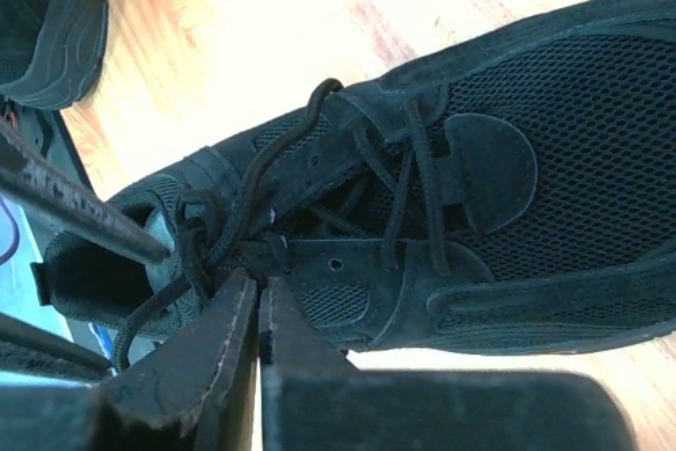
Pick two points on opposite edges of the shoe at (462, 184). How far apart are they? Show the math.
Actual size ≈ 9.0 cm
Opposite edges: (426, 57), (511, 353)
Apparent size = √((511 - 426)² + (353 - 57)²) = 308 px
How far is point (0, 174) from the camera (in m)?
0.106
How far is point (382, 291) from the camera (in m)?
0.166
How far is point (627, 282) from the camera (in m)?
0.134
